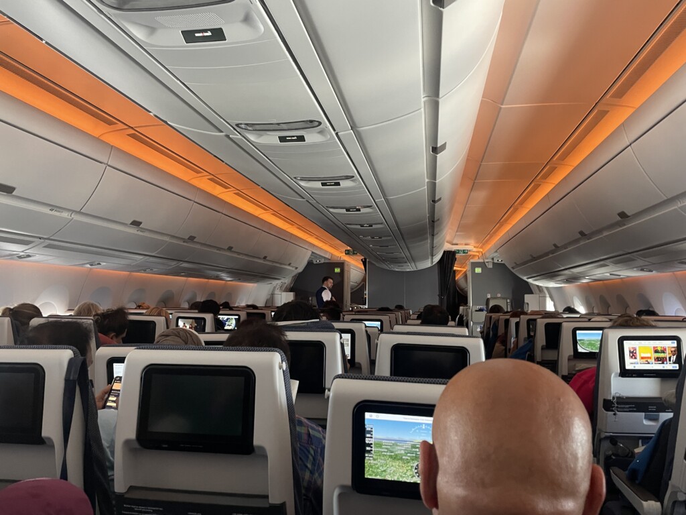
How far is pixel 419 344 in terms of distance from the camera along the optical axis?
3814 mm

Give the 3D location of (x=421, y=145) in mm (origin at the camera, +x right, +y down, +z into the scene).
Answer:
(822, -1181, 5750)

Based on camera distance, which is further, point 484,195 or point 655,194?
point 484,195

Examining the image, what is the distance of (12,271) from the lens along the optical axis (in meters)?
10.6

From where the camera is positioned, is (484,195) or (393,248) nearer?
(484,195)

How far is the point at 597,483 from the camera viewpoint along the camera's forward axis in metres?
0.95

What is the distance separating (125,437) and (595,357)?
20.3ft

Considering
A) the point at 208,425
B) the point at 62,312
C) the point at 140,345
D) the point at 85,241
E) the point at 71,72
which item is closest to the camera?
the point at 208,425

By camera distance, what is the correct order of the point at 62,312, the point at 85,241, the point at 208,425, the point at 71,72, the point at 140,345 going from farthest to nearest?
the point at 62,312 > the point at 85,241 > the point at 71,72 > the point at 140,345 > the point at 208,425

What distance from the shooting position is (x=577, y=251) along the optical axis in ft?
39.5

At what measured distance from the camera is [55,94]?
6.91 m

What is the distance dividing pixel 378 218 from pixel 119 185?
4676mm

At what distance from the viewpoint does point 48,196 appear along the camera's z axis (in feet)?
23.1

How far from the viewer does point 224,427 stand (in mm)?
2107

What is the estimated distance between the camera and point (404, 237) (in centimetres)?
1372

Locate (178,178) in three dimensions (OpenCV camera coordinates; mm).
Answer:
(-3019, -1445, 10023)

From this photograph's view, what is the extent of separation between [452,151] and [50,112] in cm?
546

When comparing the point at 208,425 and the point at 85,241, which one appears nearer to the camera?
the point at 208,425

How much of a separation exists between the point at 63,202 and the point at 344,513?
6.85m

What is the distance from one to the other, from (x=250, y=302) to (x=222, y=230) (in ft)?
39.7

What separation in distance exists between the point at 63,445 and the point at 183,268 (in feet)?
40.9

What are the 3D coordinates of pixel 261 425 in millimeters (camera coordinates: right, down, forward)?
(-307, 633, 2061)

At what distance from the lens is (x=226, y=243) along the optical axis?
1369 centimetres
